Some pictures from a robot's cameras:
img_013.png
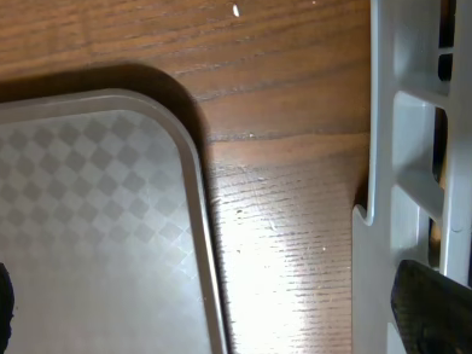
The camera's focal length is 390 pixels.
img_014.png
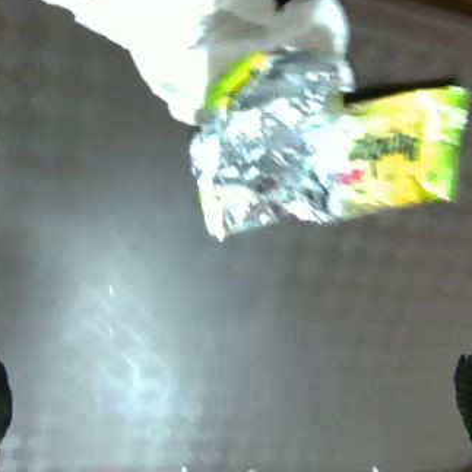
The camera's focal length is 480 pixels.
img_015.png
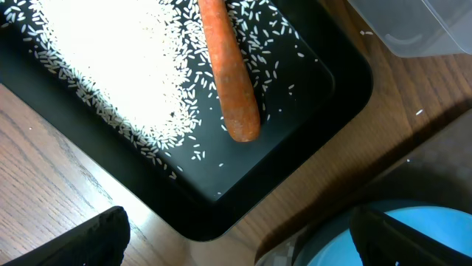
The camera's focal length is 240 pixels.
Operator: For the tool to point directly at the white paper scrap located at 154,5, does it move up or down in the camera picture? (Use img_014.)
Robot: It has to go up to point at the white paper scrap located at 154,5.
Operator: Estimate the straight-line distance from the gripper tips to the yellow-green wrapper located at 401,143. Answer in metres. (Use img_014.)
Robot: 0.161 m from the fingertips.
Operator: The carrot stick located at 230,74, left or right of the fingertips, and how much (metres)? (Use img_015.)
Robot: Roughly 0.005 m left.
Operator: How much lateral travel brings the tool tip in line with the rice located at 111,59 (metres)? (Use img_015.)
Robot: Something like 0.101 m left.
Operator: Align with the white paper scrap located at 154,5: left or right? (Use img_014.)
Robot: Left.
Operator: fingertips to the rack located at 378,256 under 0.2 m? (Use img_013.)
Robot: Yes.
